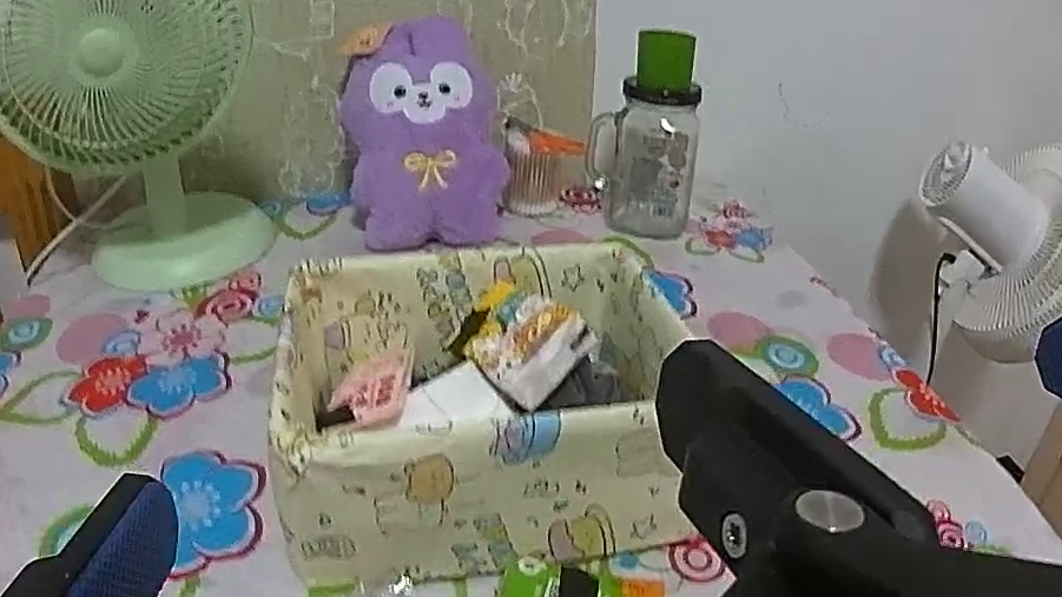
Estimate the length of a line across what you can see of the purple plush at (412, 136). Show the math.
Physical size ~ 14.0 cm
Edge pixels: (347, 148), (501, 122)
Size in the image = sqrt((501 - 347)**2 + (148 - 122)**2) = 156 px
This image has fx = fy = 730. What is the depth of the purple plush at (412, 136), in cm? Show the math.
Distance from the camera = focal length * physical size / size in the image = 730 * 14.0 / 156 = 65.5 cm
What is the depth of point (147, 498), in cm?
10.1
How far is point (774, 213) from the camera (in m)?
0.834
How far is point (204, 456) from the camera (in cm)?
39.2
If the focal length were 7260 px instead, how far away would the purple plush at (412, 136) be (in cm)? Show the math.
Distance from the camera = focal length * physical size / size in the image = 7260 * 14.0 / 156 = 651.5 cm
